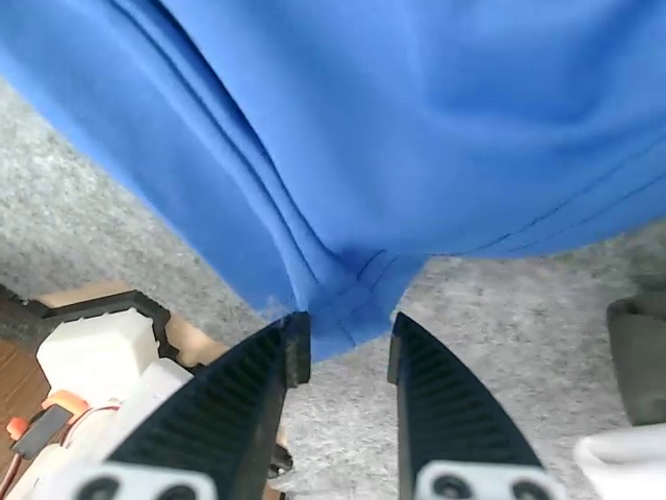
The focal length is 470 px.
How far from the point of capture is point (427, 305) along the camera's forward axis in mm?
158

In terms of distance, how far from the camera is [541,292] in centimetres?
14.4

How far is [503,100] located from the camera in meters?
0.11

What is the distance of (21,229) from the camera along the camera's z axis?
0.18 meters

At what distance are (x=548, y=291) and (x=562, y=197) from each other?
0.138ft

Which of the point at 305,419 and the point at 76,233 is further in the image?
the point at 305,419

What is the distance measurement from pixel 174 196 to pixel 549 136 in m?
0.11

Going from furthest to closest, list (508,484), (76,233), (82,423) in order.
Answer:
(82,423) → (76,233) → (508,484)

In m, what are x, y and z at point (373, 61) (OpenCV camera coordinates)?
(0.007, -0.043, 0.108)

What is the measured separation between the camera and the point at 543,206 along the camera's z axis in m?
0.11

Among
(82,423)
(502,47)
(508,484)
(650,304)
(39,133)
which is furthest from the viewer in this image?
(82,423)

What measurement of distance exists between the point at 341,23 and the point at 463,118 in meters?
0.04

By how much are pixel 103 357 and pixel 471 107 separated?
0.562 ft

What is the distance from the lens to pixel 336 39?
107mm

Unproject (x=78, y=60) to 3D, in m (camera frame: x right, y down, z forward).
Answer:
(-0.069, -0.050, 0.123)

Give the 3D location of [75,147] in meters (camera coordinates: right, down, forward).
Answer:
(-0.086, -0.033, 0.151)

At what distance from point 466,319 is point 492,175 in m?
0.06

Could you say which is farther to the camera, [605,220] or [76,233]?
[76,233]

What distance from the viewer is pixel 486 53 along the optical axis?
0.331 feet

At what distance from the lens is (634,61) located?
3.76 inches

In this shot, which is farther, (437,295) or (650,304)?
(437,295)

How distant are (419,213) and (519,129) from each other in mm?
32

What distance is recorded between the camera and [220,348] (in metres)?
0.20
